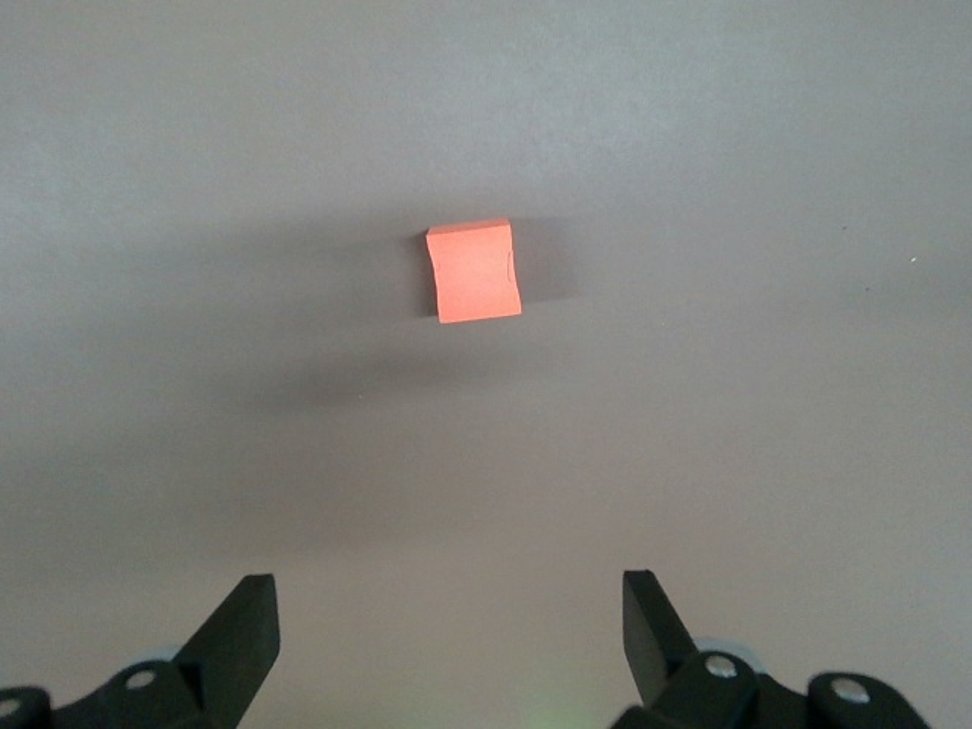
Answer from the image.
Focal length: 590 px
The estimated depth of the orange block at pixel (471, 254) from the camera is 41.7 centimetres.
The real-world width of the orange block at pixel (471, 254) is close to 5.6 centimetres.
